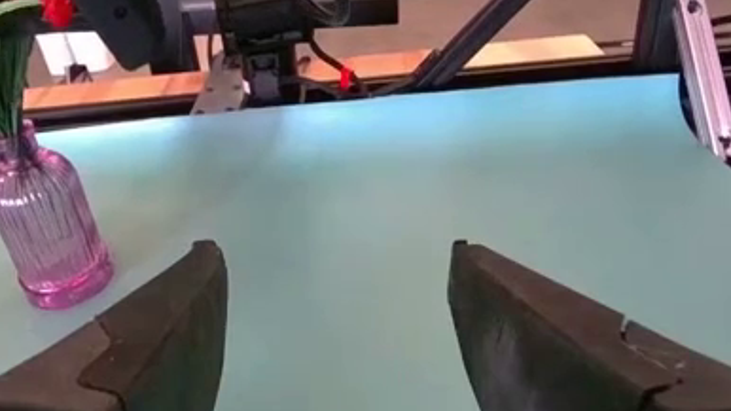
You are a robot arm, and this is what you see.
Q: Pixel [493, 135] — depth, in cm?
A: 56.7 centimeters from the camera.
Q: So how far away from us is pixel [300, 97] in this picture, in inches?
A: Estimated at 24.7 inches.
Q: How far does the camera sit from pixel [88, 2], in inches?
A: Around 10.7 inches.
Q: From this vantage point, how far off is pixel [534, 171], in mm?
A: I'd estimate 519 millimeters.
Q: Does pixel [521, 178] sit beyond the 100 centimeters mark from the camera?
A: No
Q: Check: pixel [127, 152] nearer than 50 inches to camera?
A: Yes
